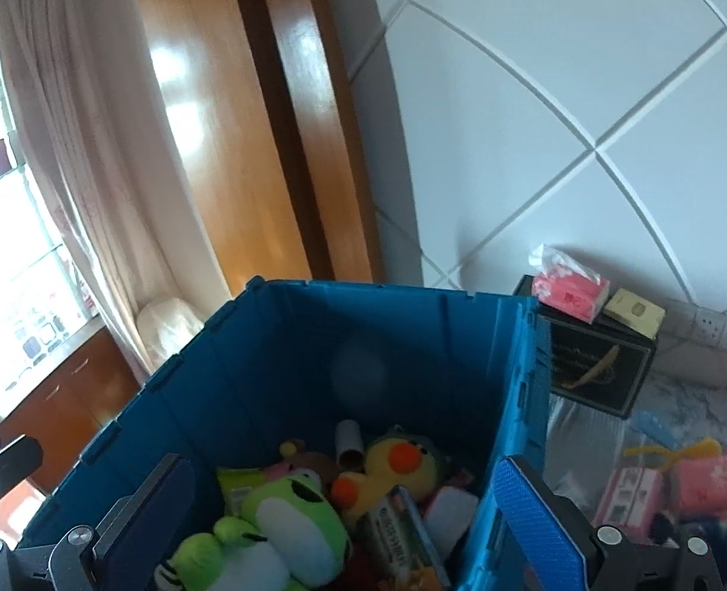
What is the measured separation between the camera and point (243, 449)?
47.8cm

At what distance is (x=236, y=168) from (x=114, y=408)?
1.125 m

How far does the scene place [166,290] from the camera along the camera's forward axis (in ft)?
4.345

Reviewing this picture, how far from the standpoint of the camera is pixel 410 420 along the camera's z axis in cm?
55.4

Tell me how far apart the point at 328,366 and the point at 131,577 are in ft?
1.715

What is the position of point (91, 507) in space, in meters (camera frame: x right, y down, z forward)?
(-0.292, 0.214, 0.257)

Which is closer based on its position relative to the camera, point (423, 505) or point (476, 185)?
point (423, 505)

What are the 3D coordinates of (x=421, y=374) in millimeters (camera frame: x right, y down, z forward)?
(83, 111, 505)

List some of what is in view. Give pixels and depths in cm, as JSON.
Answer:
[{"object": "frog plush", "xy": [262, 543], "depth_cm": 28.1}, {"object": "crate", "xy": [471, 361], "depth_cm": 46.3}, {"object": "medicine box", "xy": [402, 539], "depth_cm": 33.0}, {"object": "black box", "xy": [595, 361], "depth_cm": 52.6}, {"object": "pink box", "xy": [636, 491], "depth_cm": 35.0}, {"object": "tissue pack", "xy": [570, 289], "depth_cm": 51.5}]

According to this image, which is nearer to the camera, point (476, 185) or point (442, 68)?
point (442, 68)

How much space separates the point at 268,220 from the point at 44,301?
3.573ft

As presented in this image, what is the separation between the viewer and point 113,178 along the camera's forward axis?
1030 millimetres

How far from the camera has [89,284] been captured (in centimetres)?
95.0

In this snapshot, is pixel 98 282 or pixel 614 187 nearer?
pixel 614 187

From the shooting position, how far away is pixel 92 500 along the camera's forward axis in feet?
0.854

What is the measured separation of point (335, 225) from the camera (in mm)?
722

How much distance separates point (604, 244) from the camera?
1.885ft

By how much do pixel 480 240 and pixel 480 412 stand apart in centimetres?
36.3
